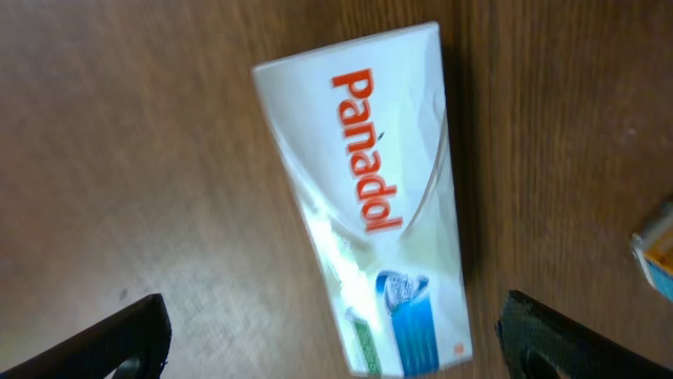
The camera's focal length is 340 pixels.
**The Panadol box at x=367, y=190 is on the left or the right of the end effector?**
Right

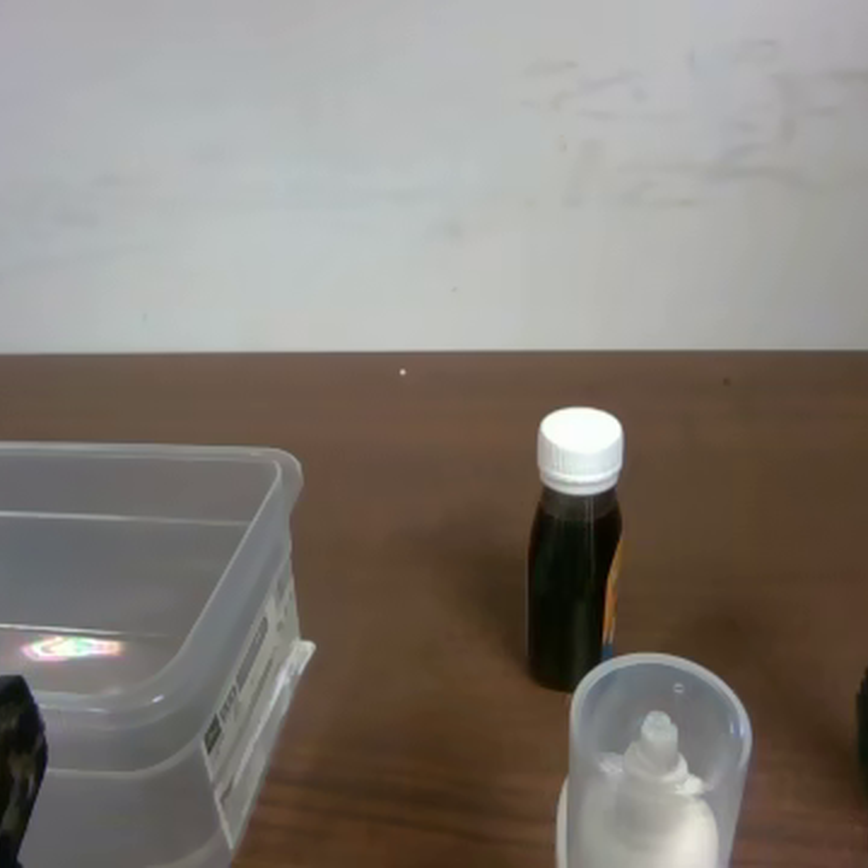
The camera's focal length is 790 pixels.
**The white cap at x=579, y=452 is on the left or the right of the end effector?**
Right

